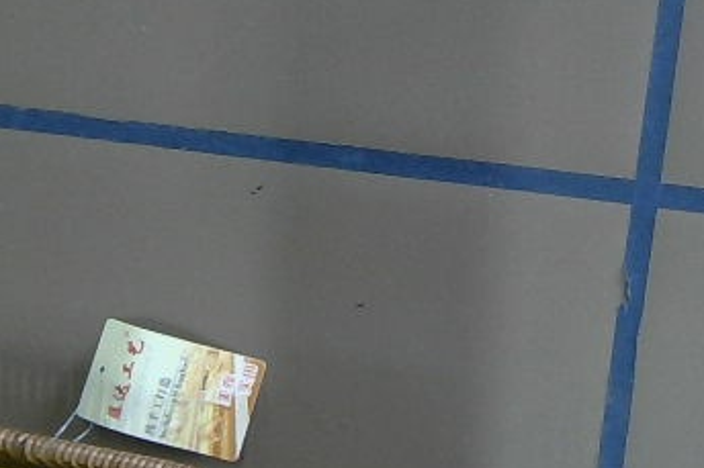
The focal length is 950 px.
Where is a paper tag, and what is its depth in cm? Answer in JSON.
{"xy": [158, 389], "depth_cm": 38.7}
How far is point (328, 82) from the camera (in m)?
0.390
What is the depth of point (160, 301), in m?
0.398
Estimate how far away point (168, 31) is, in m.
0.398
